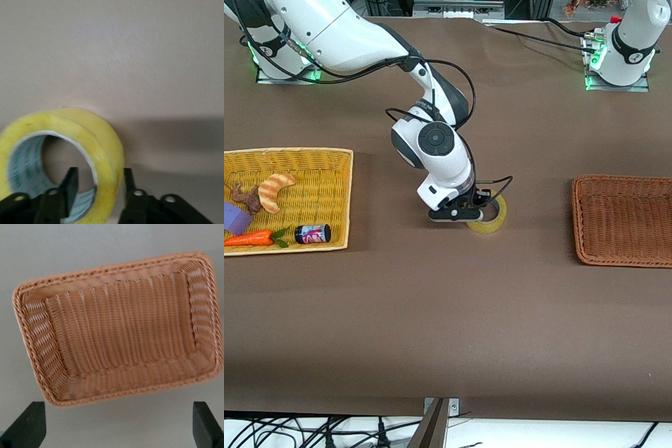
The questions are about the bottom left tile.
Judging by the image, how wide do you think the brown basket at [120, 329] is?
roughly 0.241 metres

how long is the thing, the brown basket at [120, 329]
roughly 0.341 metres

